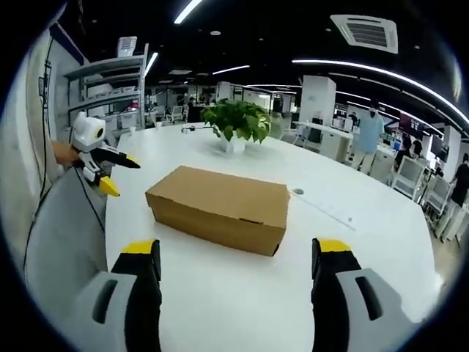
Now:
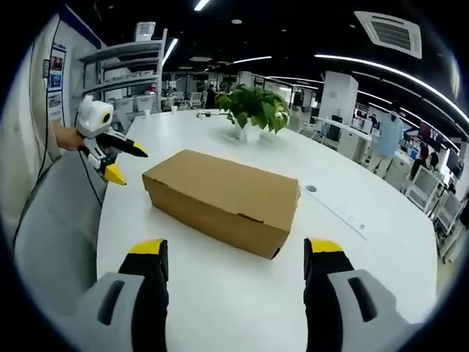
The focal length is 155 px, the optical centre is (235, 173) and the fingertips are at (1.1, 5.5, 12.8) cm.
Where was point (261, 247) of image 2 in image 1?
[262, 246]
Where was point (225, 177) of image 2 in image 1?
[222, 188]
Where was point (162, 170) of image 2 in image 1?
[163, 186]
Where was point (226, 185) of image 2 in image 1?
[224, 195]
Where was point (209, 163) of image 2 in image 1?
[205, 177]
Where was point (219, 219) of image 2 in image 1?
[220, 225]
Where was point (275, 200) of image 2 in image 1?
[269, 204]
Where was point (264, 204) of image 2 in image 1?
[260, 209]
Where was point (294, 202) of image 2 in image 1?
[285, 204]
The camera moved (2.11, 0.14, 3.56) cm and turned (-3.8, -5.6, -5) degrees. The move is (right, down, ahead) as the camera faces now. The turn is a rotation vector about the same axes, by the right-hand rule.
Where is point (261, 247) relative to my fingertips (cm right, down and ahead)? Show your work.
Same point in image 1: (262, 246)
Lens distortion: too large to triangulate
Depth ≈ 23.3 cm
Right of the camera ≈ 4.4 cm
Down from the camera ≈ 12.2 cm
Offset = (right, down, depth) - fingertips = (4.4, 12.2, 23.3) - (1.1, 5.5, 12.8) = (3.3, 6.7, 10.5) cm
Would the fingertips close on that exact spot? no
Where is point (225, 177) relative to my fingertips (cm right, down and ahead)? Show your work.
Same point in image 1: (222, 188)
Lens distortion: too large to triangulate
Depth ≈ 30.0 cm
Right of the camera = (x - centre x) * depth / focal length = (225 - 235) * 30.0 / 155 = -1.9 cm
Down from the camera = (y - centre y) * depth / focal length = (177 - 173) * 30.0 / 155 = 0.8 cm
Offset = (right, down, depth) - fingertips = (-1.9, 0.8, 30.0) - (1.1, 5.5, 12.8) = (-3.0, -4.7, 17.2) cm
Would the fingertips close on that exact spot? no
